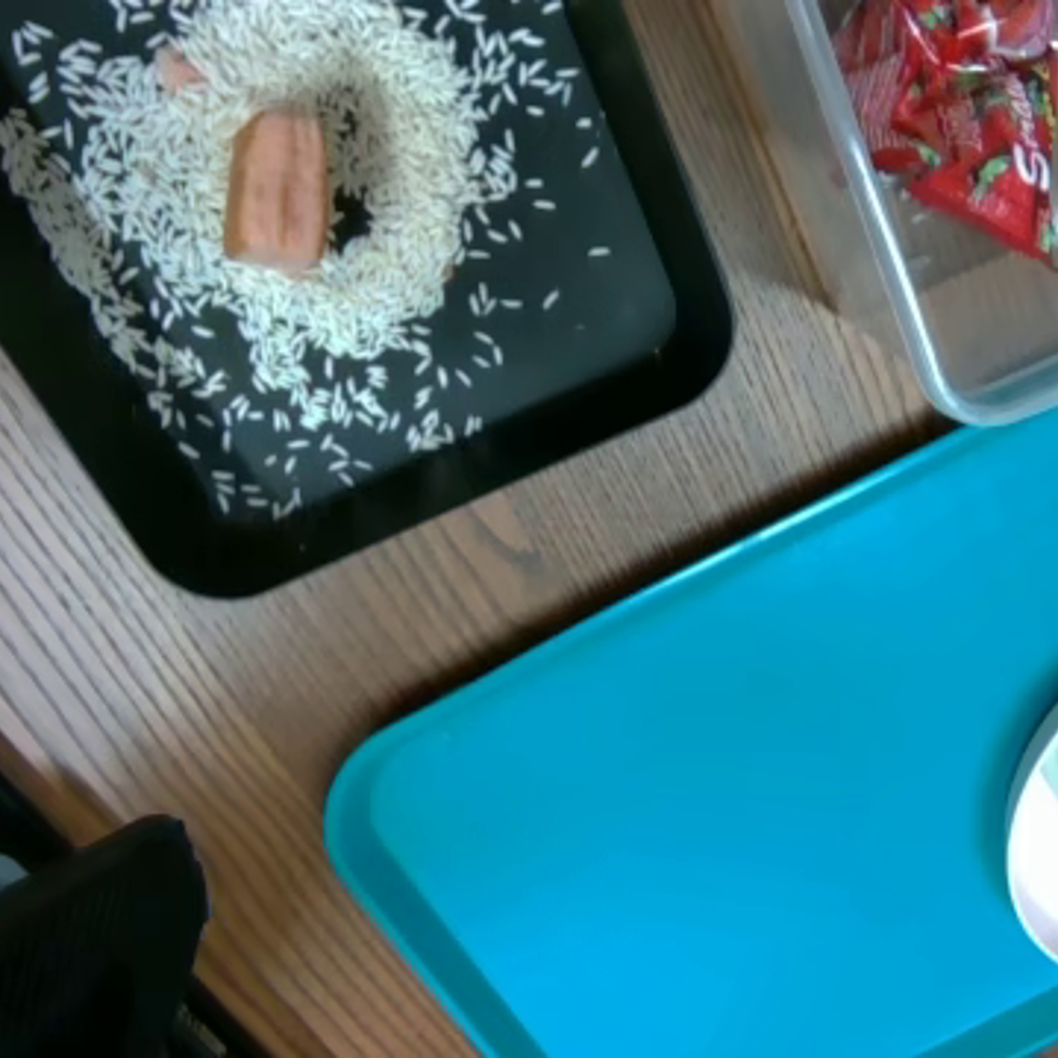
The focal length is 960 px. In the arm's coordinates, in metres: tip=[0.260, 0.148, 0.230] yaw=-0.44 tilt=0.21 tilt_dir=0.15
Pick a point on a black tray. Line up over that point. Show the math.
Black tray: at (583, 395)
Spot straight below the gripper: (531, 397)
Error right in the picture ≈ 0.017 m
Error up in the picture ≈ 0.000 m
Picture right, in the arm's axes = (cos(yaw), sin(yaw)) = (cos(-0.44), sin(-0.44)) = (0.905, -0.426)
Picture up, in the arm's axes = (-sin(yaw), cos(yaw)) = (0.426, 0.905)
Move = error right · picture right + error up · picture up = 0.017 · (0.905, -0.426) + 0.000 · (0.426, 0.905) = (0.015, -0.007) m
New position = tip + move = (0.260, 0.148) + (0.015, -0.007) = (0.275, 0.141) m
Length of the move = √(0.015² + (-0.007)²) = 0.017 m
Lined up already (within 0.02 m)? 0.017 < 0.02, so yes
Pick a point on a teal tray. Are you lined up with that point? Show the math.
Teal tray: at (668, 839)
Spot straight below the gripper: (531, 397)
Error right in the picture ≈ 0.050 m
Error up in the picture ≈ -0.181 m
Picture right, in the arm's axes = (cos(yaw), sin(yaw)) = (cos(-0.44), sin(-0.44)) = (0.905, -0.426)
Picture up, in the arm's axes = (-sin(yaw), cos(yaw)) = (0.426, 0.905)
Move = error right · picture right + error up · picture up = 0.050 · (0.905, -0.426) + (-0.181) · (0.426, 0.905) = (-0.032, -0.185) m
New position = tip + move = (0.260, 0.148) + (-0.032, -0.185) = (0.228, -0.037) m
Length of the move = √((-0.032)² + (-0.185)²) = 0.188 m
Lined up (within 0.02 m)? 0.188 ≥ 0.02, so no
